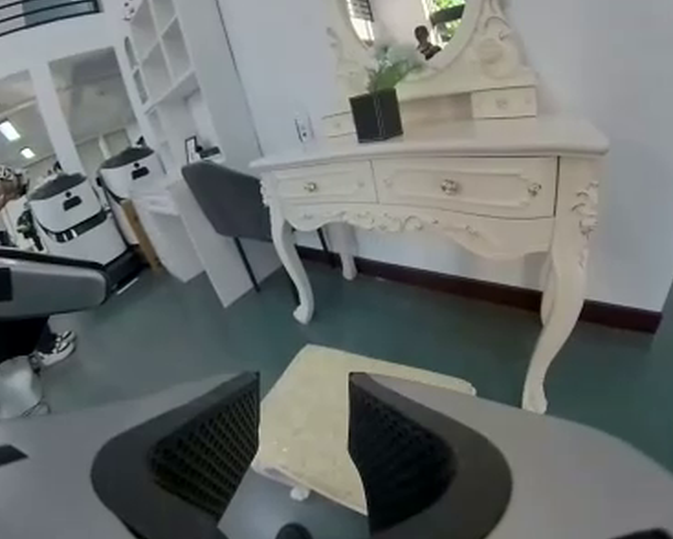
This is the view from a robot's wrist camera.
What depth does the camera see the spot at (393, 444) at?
8.7 cm
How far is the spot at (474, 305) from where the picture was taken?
110.6 cm
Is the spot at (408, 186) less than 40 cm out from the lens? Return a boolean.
false
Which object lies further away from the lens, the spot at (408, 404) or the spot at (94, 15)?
the spot at (94, 15)
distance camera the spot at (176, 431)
6.6 cm
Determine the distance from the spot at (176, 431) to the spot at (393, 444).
6.7 cm
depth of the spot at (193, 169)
97.1 cm
